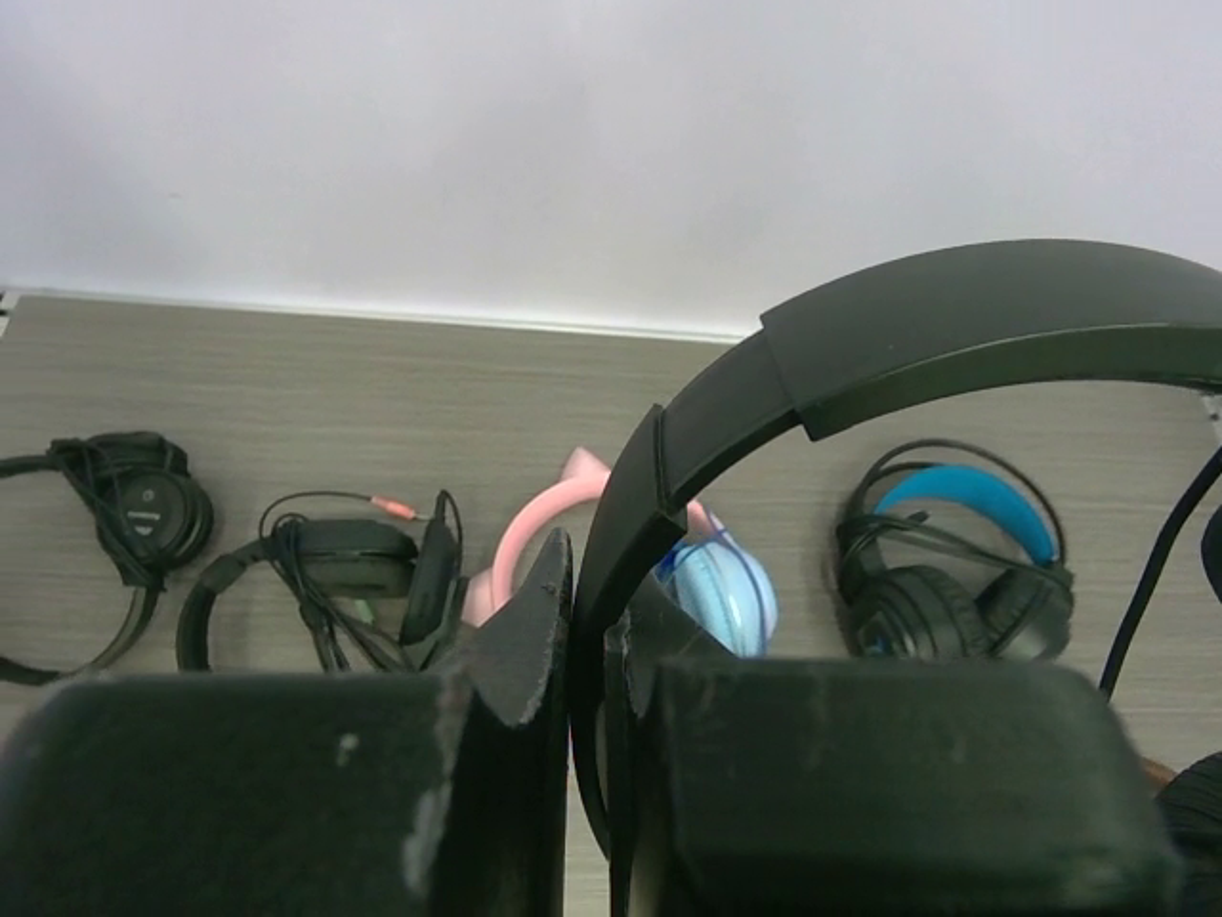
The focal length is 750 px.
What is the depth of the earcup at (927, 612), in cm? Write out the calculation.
Physical size ~ 8.5 cm
Edges: (852, 618), (976, 609)
Size in pixels = sqrt((976 - 852)**2 + (618 - 609)**2) = 124 px
Distance from the camera = focal length * physical size / size in pixels = 750 * 8.5 / 124 = 51.4 cm
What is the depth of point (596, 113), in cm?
49.8
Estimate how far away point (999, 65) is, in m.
0.47
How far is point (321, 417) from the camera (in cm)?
61.2
